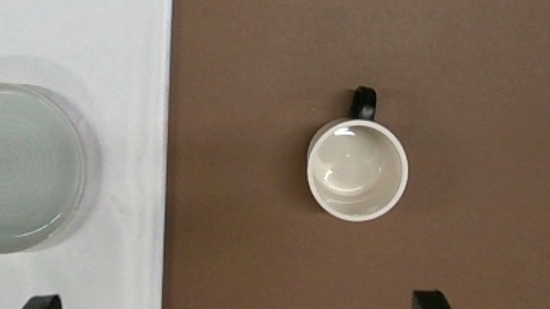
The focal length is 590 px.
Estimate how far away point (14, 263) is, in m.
0.643
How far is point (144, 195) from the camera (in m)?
0.638
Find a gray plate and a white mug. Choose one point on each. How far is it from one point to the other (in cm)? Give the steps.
Gray plate: pixel (0, 165), depth ≈ 63.4 cm
White mug: pixel (359, 172), depth ≈ 62.6 cm
Difference across the image ≈ 38.5 cm
Depth difference = 63.4 − 62.6 = 0.8 cm
Straight-line distance = √(difference across the image² + depth difference²) = √(38.5² + 0.8²) = 38.5 cm
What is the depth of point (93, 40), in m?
0.634
